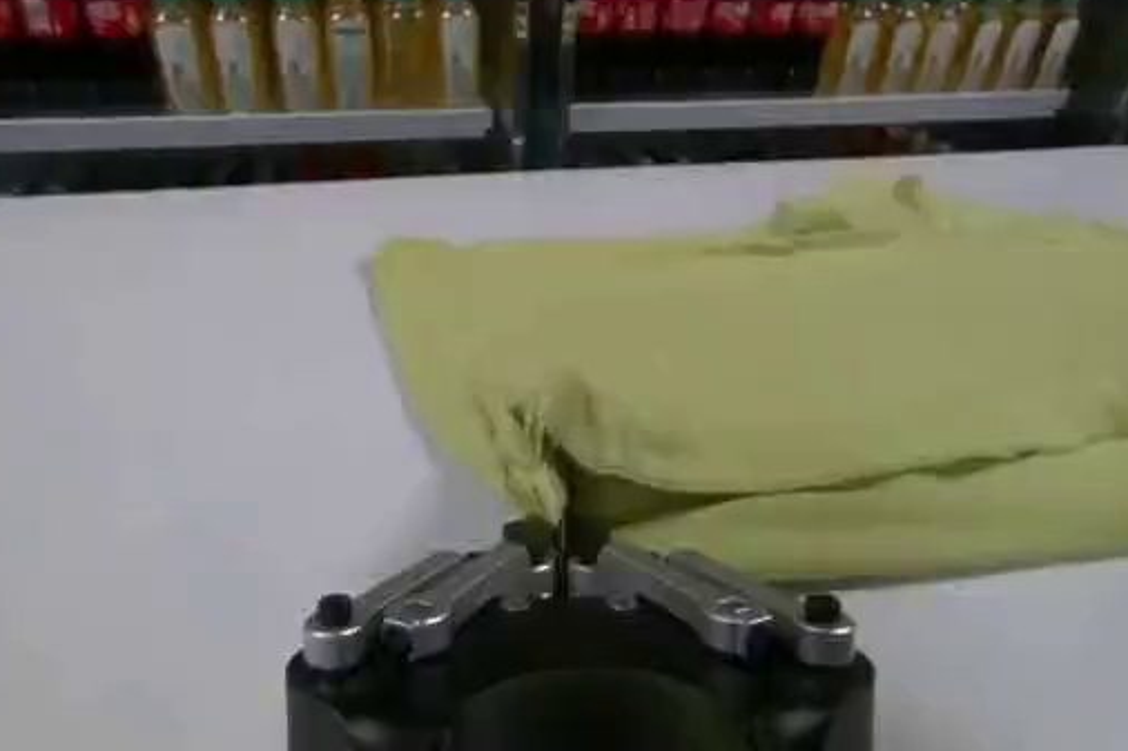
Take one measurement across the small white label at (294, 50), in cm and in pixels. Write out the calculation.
Actual size ≈ 11.3 cm
Opposite edges: (292, 18), (300, 109)
Size in the image = √((300 - 292)² + (109 - 18)²) = 91 px
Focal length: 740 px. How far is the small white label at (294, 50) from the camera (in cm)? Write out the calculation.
Distance = focal length · actual size / size in the image = 740 · 11.3 / 91 = 91.9 cm
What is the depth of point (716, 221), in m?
0.502
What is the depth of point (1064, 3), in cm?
118.3
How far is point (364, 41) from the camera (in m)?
0.977
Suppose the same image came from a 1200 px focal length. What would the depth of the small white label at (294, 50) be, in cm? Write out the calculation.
Distance = focal length · actual size / size in the image = 1200 · 11.3 / 91 = 149.0 cm
